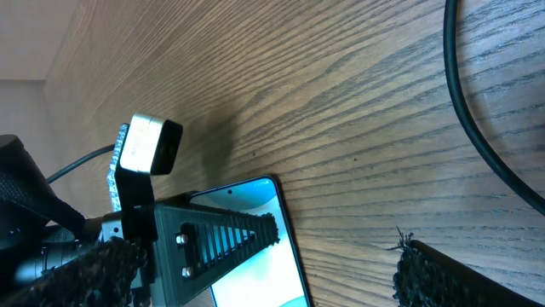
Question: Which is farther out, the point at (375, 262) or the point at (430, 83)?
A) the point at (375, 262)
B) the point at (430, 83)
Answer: A

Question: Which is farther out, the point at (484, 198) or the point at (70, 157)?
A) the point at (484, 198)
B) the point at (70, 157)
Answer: B

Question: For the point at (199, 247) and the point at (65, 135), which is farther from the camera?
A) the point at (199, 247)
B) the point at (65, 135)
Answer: B

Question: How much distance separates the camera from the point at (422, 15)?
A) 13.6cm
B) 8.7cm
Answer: A

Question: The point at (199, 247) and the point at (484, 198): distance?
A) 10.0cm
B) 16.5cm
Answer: B

